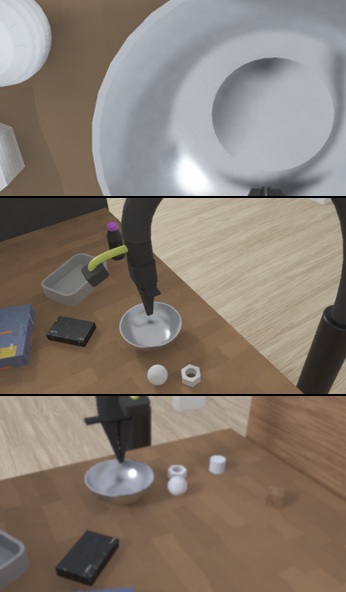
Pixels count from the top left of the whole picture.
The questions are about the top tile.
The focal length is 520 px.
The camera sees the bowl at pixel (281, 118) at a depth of 242 mm.
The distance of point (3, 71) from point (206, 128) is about 93 mm.
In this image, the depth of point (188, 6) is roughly 197 mm.
